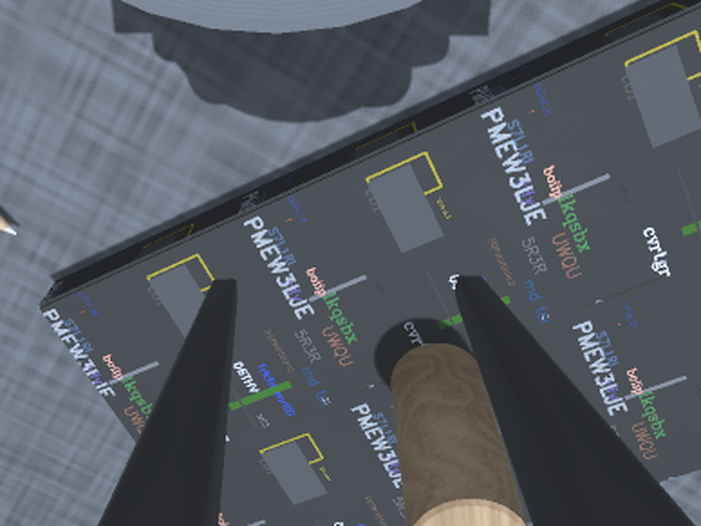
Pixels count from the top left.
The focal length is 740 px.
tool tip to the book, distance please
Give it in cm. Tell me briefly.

About 10.0 centimeters.

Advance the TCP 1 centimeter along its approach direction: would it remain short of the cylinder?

Yes.

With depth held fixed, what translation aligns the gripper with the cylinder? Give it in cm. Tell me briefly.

3.1 centimeters right and 6.7 centimeters down in the gripper frame.

